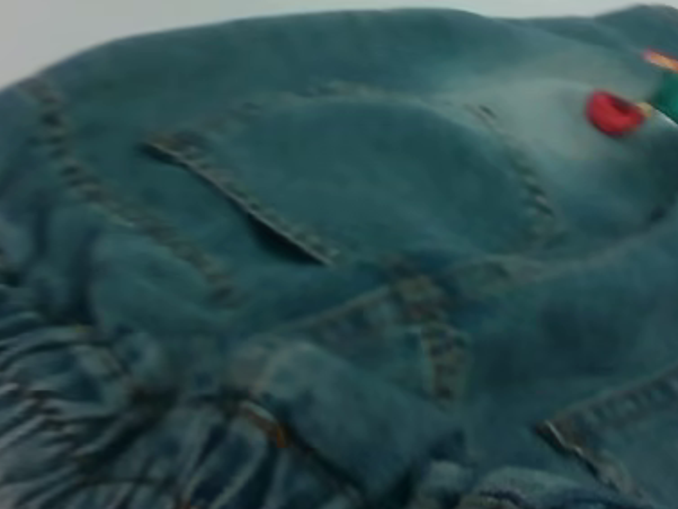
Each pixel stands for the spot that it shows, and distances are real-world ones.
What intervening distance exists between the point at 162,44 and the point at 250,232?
95 millimetres

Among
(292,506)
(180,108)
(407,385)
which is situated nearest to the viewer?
(292,506)

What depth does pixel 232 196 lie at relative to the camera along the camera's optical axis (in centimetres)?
35.7

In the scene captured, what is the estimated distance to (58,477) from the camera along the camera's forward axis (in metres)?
0.240

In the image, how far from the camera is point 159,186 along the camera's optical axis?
0.350 meters

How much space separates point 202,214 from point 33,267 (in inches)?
2.77

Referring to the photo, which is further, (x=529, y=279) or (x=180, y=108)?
(x=180, y=108)

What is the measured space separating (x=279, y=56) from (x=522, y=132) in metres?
0.104

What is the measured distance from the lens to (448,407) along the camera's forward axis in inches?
12.07

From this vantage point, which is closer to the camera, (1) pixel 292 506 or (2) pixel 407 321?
(1) pixel 292 506

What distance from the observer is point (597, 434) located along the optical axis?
324 mm

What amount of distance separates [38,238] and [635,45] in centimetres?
38.3

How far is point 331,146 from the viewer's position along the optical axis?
1.319 ft

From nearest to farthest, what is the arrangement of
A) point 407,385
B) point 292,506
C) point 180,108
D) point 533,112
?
1. point 292,506
2. point 407,385
3. point 180,108
4. point 533,112

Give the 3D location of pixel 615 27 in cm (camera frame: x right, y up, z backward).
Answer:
(14.9, 12.3, -59.4)

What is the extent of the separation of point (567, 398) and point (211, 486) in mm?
133

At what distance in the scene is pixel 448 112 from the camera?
440 millimetres

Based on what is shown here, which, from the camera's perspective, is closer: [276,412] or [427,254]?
[276,412]

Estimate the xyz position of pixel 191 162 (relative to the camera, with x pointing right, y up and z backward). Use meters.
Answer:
(-0.049, 0.031, -0.364)

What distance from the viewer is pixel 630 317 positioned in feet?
1.171

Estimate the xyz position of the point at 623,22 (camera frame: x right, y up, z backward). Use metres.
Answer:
(0.154, 0.127, -0.601)

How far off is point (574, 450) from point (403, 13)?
25.2 centimetres

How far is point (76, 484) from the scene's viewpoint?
9.44 inches
